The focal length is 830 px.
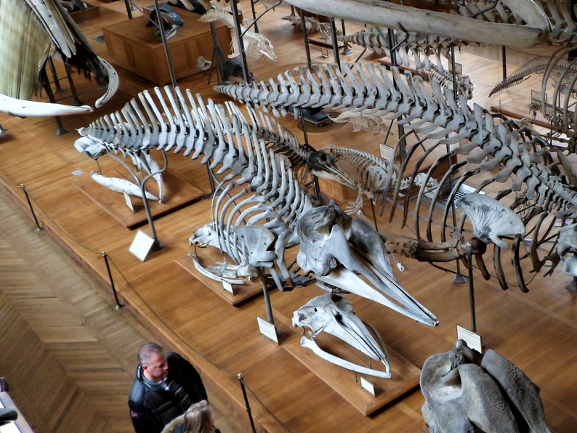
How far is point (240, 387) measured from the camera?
19.1 ft

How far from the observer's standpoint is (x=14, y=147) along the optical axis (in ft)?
35.2

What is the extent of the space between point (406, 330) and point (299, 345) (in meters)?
0.79

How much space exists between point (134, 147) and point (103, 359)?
1.77 m

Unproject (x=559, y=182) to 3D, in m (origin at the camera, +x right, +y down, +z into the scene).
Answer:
(1.71, -0.21, 5.16)

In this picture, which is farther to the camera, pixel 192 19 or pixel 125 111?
pixel 192 19

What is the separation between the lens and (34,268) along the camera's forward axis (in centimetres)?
817

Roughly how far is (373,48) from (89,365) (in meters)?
4.75

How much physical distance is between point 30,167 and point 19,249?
1763 mm

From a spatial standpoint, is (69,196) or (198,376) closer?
(198,376)

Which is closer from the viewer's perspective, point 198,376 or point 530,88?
point 198,376

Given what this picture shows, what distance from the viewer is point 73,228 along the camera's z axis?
8.37 meters

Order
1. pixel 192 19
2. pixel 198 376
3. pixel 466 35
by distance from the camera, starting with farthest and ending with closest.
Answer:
pixel 192 19
pixel 198 376
pixel 466 35

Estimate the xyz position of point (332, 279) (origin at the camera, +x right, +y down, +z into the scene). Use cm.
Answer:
(28, 40, 526)

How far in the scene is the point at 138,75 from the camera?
42.2 feet

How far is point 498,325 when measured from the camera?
19.7 feet

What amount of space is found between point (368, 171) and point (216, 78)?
513cm

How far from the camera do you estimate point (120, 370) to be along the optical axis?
6544 millimetres

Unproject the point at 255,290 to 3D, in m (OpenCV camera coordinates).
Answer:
(-0.26, 0.60, 6.76)

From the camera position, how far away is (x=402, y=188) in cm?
768

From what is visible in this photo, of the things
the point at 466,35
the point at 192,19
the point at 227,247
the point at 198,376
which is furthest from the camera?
the point at 192,19

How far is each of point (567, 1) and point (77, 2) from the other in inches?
428

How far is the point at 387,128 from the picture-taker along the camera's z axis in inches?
346
